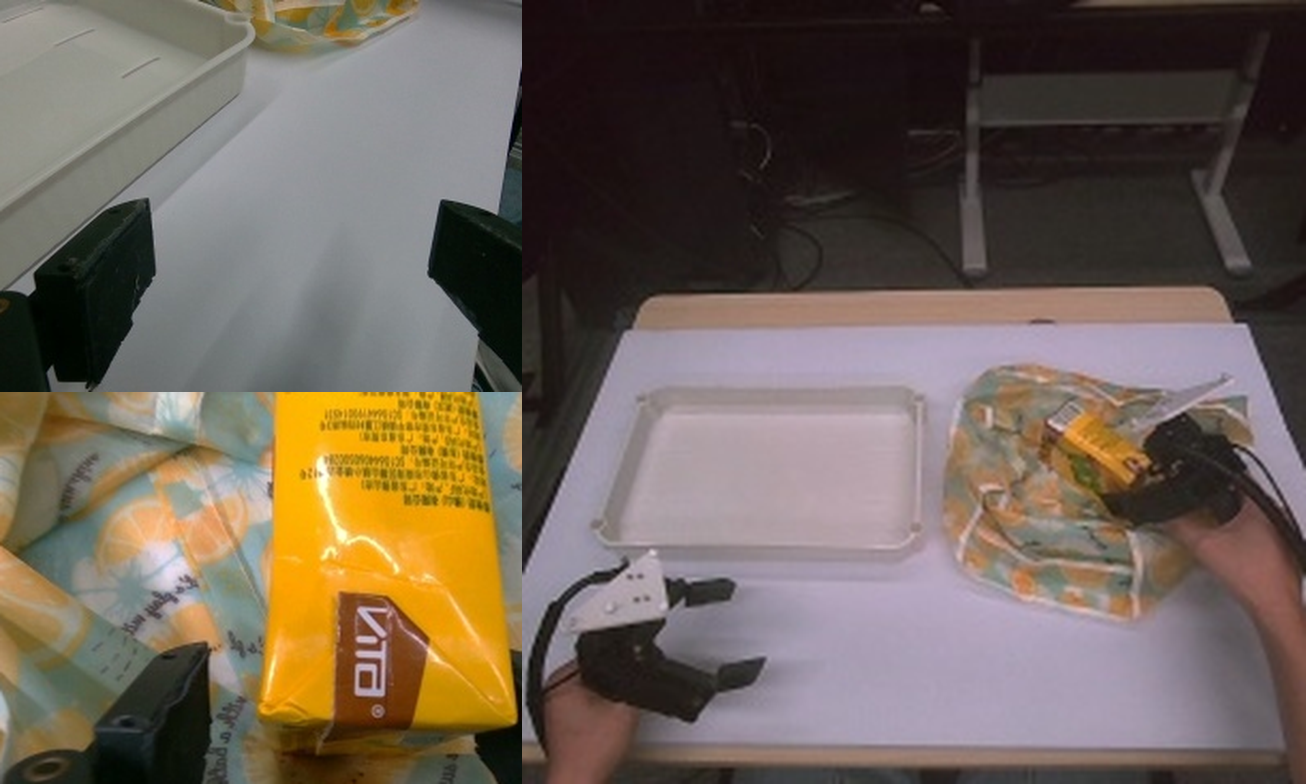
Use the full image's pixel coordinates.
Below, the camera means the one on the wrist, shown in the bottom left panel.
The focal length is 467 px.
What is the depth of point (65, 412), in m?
0.15
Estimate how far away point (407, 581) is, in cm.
7.7
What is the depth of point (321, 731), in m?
0.08
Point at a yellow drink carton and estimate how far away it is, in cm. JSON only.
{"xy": [381, 545], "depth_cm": 7.8}
